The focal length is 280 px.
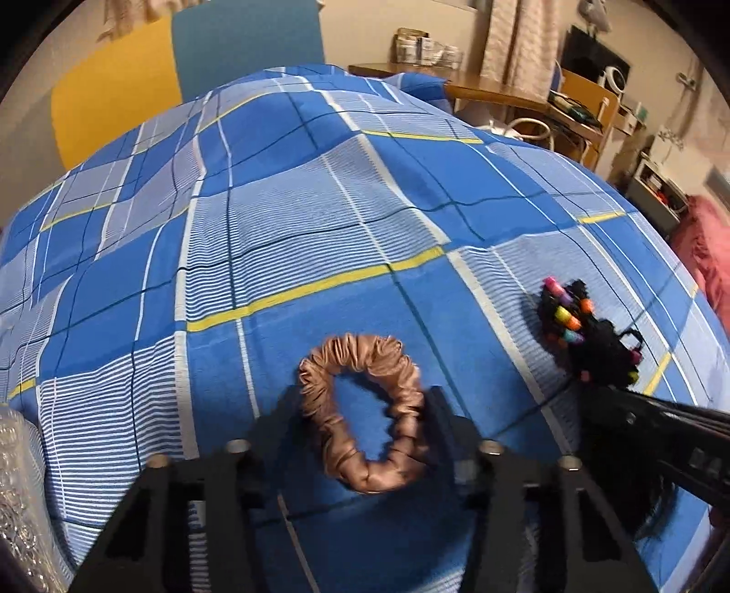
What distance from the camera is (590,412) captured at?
4.17 inches

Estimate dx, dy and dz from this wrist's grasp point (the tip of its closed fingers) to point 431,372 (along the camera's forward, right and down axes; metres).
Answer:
(0.002, 0.034, -0.009)

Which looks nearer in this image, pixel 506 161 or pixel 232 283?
pixel 232 283

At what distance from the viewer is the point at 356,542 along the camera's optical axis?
8.9cm

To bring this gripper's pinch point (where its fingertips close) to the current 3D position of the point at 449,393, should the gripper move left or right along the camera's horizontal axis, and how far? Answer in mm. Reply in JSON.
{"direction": "right", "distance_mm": 42}

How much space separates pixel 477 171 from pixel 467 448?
255 mm

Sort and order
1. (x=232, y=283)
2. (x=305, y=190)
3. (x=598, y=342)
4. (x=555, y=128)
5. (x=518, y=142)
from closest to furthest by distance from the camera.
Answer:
(x=598, y=342)
(x=232, y=283)
(x=305, y=190)
(x=518, y=142)
(x=555, y=128)

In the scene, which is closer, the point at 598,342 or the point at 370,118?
the point at 598,342

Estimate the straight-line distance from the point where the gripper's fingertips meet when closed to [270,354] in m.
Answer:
0.050

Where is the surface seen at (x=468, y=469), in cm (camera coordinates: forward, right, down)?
(6.7, 3.0, 4.2)

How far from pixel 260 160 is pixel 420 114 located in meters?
0.202

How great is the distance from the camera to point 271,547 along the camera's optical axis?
0.278ft

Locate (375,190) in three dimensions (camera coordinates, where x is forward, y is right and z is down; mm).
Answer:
(212, 11, -105)

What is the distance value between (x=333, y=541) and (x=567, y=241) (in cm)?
27.1

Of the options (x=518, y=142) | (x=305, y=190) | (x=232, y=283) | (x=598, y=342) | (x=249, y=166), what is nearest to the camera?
(x=598, y=342)

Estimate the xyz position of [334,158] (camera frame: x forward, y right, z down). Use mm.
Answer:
(229, -26, -150)

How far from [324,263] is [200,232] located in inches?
4.39

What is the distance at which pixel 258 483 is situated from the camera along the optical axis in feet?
0.211

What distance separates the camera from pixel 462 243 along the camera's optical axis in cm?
17.9

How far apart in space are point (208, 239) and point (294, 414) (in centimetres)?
15.9

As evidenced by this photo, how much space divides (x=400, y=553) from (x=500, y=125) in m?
0.963

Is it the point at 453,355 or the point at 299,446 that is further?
the point at 453,355

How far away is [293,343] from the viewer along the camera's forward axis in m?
0.141

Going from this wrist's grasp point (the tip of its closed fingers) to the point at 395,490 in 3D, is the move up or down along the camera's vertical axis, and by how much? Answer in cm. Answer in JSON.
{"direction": "down", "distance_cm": 3.8}

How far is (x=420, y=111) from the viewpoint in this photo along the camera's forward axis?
0.280m

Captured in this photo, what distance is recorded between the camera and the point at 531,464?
66 millimetres

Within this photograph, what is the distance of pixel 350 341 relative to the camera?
4.88 inches
